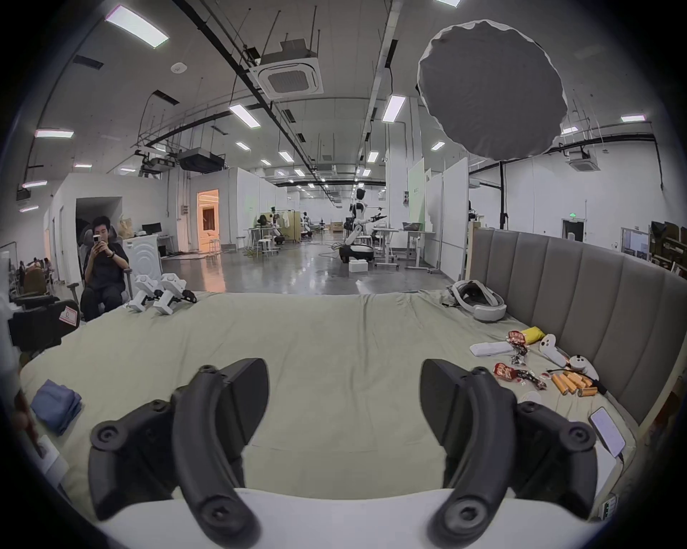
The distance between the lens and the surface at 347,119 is 538 cm.
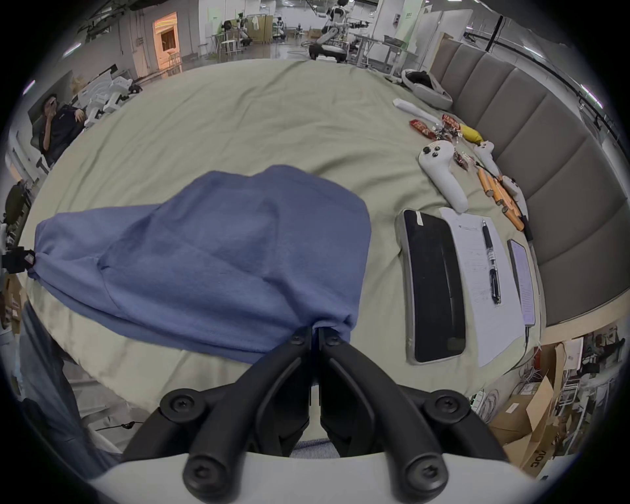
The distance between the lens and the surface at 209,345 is 12 cm.
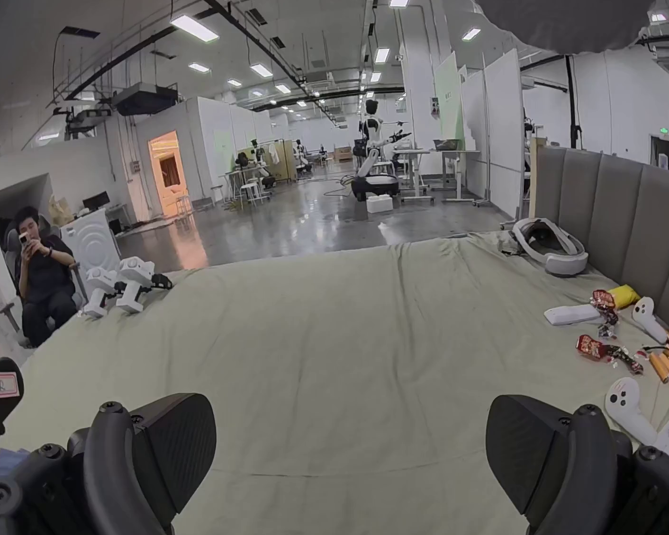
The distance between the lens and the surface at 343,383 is 42 cm.
